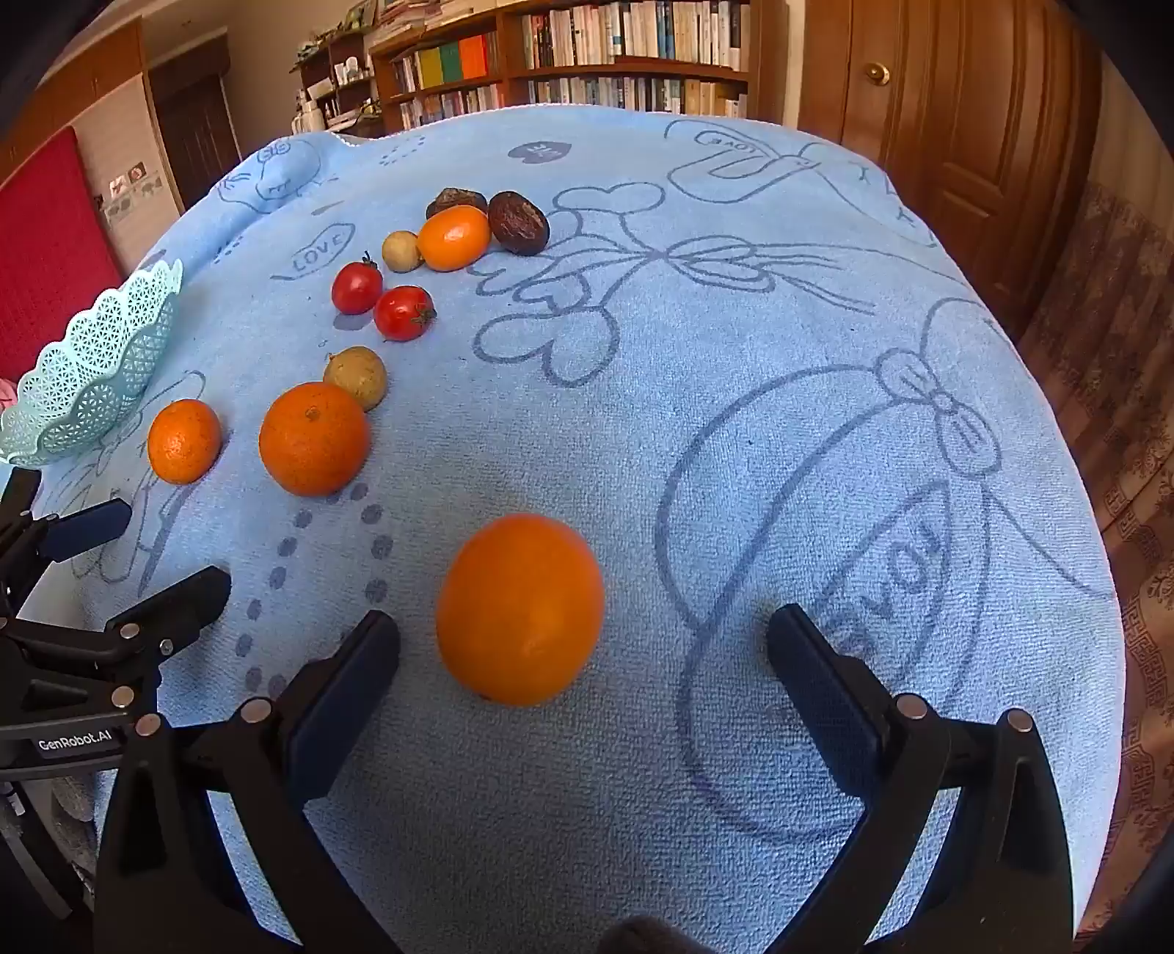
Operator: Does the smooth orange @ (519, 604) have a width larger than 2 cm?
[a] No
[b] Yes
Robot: b
